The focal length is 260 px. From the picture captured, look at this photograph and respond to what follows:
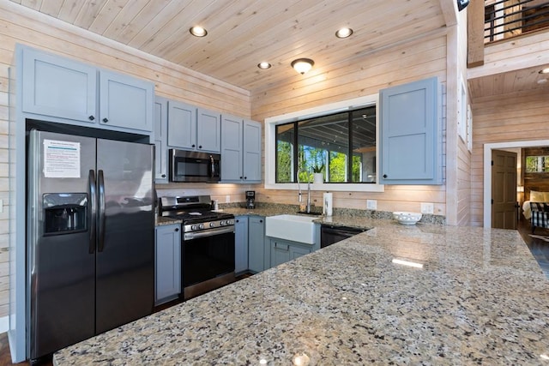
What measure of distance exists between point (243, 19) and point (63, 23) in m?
1.77

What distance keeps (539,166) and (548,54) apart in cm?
726

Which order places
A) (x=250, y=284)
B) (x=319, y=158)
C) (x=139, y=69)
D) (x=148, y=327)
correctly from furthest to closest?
(x=319, y=158)
(x=139, y=69)
(x=250, y=284)
(x=148, y=327)

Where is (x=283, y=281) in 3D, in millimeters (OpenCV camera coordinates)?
(36, 397, 1059)

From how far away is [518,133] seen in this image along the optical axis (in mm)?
4297

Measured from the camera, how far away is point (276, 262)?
3.29 m

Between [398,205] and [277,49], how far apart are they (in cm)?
223

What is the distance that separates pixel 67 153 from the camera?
1960 millimetres

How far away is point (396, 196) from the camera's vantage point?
9.46ft

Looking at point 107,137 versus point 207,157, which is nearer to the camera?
point 107,137

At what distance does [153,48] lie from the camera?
9.96ft

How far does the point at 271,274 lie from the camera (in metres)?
1.14

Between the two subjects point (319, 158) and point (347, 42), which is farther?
point (319, 158)

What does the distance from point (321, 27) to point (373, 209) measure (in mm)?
2029

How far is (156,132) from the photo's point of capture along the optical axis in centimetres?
296

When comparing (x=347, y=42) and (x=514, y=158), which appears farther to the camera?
(x=514, y=158)

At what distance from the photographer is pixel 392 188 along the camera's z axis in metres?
2.92

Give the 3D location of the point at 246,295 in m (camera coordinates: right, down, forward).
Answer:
(-0.10, 0.40, 0.93)

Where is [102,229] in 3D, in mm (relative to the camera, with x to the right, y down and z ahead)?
(-1379, 371, 2107)

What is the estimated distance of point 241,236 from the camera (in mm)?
3492

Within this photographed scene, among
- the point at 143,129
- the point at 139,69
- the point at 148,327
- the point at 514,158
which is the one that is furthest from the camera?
the point at 514,158

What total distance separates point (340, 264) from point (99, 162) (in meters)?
2.00

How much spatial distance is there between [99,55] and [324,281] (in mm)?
3256
